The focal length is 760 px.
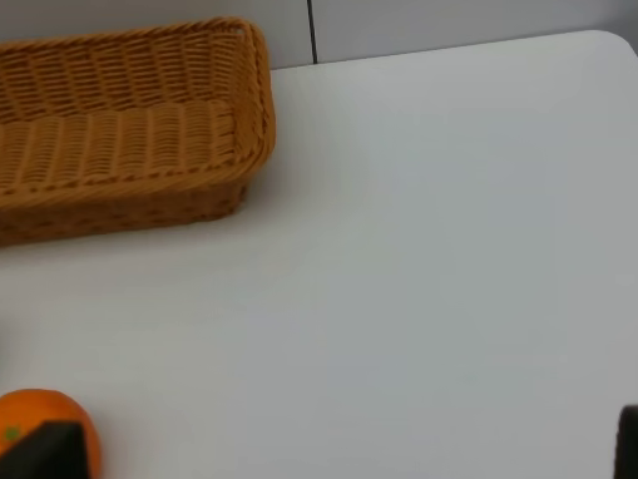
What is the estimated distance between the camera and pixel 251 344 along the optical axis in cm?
46.9

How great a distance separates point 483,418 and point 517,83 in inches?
13.01

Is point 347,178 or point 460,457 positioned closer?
point 460,457

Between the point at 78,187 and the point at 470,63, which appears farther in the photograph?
the point at 470,63

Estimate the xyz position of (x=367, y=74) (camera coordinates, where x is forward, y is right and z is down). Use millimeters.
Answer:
(669, 43, -144)

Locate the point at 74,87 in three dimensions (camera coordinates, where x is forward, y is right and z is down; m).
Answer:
(0.638, -0.201, -0.125)

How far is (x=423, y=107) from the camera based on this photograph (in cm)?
63.0

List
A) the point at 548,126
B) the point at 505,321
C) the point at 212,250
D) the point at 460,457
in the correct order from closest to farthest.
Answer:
1. the point at 460,457
2. the point at 505,321
3. the point at 212,250
4. the point at 548,126

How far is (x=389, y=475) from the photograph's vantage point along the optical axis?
399mm

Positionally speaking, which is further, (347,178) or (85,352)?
(347,178)

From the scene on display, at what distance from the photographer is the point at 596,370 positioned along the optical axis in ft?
1.418

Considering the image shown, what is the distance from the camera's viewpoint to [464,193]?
1.807ft

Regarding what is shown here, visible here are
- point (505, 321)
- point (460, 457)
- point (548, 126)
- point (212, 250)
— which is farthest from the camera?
point (548, 126)

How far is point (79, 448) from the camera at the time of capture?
0.376ft

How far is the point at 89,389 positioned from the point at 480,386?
22.9 centimetres

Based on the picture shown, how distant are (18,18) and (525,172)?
42.9cm

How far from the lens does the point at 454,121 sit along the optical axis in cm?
61.4

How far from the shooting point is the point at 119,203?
51.3cm

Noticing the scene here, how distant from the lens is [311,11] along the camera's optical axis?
0.655m

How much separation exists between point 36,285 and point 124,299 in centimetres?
6.4

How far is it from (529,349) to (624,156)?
0.202 m

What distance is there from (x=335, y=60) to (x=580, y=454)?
41.8 centimetres

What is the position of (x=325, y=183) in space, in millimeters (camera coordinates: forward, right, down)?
(571, 5, -42)
